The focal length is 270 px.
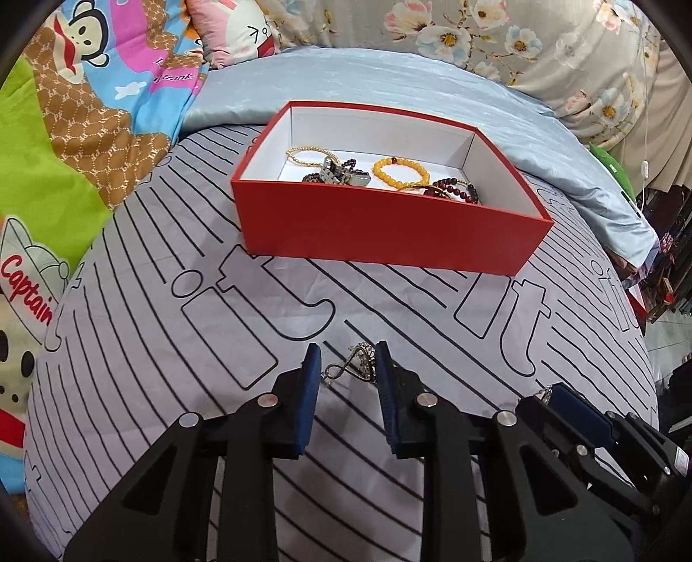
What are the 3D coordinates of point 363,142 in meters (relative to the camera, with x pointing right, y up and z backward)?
(0.020, 0.166, -0.290)

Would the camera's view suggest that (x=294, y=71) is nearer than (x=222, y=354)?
No

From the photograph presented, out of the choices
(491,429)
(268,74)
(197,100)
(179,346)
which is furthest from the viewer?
(268,74)

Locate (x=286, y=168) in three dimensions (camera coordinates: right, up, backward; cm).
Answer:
(-6.5, 12.2, -26.6)

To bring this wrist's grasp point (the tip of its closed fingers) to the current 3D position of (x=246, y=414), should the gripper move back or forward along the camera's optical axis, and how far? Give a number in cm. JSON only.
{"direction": "back", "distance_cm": 6.6}

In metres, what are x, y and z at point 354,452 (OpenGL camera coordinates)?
(0.005, -0.092, -0.122)

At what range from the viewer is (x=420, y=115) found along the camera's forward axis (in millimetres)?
257

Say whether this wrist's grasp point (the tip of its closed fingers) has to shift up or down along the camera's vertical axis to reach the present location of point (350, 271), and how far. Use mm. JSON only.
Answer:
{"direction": "up", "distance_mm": 41}

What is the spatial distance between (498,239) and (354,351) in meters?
0.128

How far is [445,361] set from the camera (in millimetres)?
157

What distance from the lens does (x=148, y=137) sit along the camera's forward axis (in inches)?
11.07

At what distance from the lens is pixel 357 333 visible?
16.4 cm

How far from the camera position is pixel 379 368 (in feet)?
0.360

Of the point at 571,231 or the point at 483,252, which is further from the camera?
the point at 571,231

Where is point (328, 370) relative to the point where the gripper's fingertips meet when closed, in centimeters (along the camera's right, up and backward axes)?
(-1.0, -1.7, -1.8)

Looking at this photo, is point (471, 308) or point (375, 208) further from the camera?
point (471, 308)

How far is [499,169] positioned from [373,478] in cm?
28.5

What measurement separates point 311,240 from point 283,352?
2.98 inches

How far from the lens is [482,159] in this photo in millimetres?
258

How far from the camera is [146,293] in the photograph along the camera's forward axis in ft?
0.527

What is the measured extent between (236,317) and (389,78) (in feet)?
2.112

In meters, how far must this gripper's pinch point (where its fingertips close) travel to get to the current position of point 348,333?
0.033

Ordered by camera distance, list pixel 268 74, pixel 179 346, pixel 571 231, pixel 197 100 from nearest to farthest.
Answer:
pixel 179 346 → pixel 571 231 → pixel 197 100 → pixel 268 74

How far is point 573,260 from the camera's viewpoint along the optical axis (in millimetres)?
230

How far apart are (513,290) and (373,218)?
0.452ft

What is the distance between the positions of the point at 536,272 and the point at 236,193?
0.263 metres

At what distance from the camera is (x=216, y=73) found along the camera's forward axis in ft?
1.638
